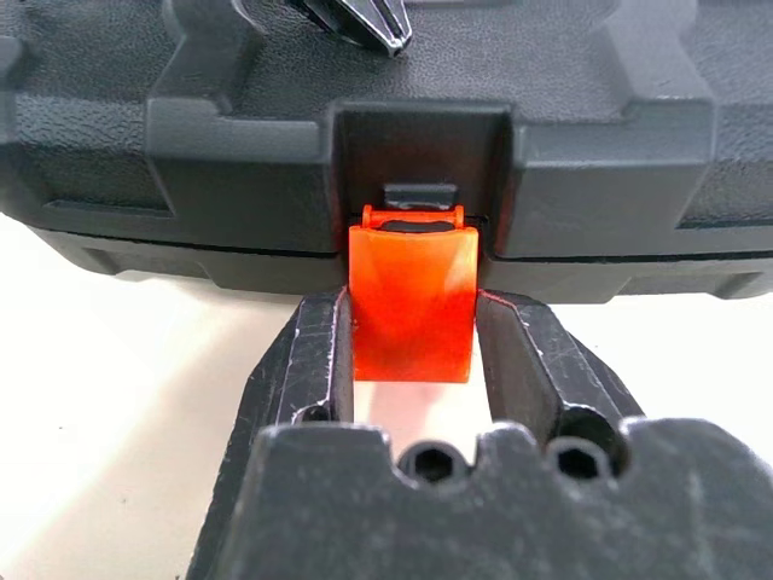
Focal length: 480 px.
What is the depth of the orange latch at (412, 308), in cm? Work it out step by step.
Real size ≈ 3.9 cm
Edges: (411, 379), (414, 212)
Apparent size = √((414 - 411)² + (379 - 212)²) = 167 px
Distance from the camera = focal length · real size / apparent size = 480 · 3.9 / 167 = 11.2 cm
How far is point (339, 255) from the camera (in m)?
0.11
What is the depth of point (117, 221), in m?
0.11
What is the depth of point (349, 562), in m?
0.04
